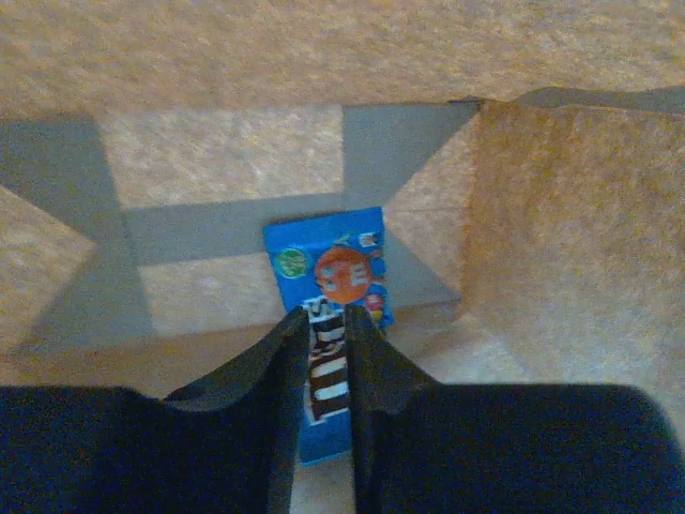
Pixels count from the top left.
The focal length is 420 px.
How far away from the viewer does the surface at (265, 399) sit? 7.4 cm
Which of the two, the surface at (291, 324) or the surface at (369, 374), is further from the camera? the surface at (291, 324)
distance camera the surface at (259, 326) 24.7 cm
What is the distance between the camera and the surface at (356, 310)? 13.6 cm
